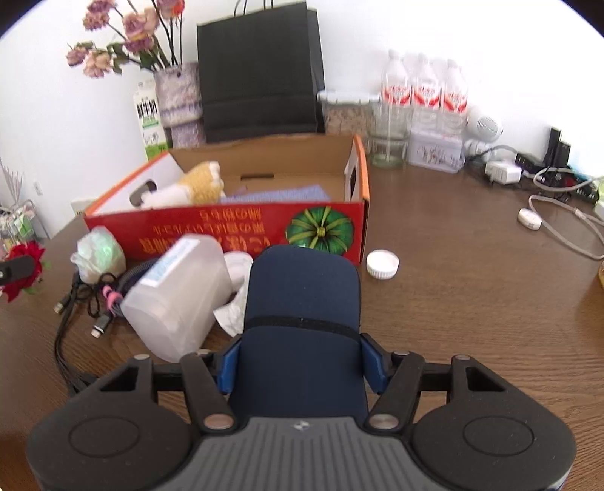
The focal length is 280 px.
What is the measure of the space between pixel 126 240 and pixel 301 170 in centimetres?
28.0

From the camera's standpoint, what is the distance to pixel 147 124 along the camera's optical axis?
57.6cm

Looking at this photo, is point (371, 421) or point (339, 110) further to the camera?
point (339, 110)

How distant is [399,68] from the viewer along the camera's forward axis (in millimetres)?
430

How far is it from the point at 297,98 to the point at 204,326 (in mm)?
462

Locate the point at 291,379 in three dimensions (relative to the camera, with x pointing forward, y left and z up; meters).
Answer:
(0.106, 0.004, -0.042)

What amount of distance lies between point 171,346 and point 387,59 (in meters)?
0.637

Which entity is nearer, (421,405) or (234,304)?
(421,405)

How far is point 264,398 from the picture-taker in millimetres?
103

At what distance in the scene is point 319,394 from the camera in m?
0.104

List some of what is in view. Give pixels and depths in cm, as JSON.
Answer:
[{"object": "plastic bottle", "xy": [177, 295], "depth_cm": 16.9}, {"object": "dark blue case", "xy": [302, 302], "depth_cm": 12.2}, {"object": "brown table", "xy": [472, 264], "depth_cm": 25.7}]

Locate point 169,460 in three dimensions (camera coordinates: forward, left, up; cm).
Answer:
(4.0, 2.5, -3.5)

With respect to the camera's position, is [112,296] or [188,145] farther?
[188,145]

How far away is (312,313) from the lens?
0.395 ft

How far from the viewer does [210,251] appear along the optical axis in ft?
0.645

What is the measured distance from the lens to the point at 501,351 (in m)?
0.179

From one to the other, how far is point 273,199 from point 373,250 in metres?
0.154

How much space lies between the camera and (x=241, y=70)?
0.447m
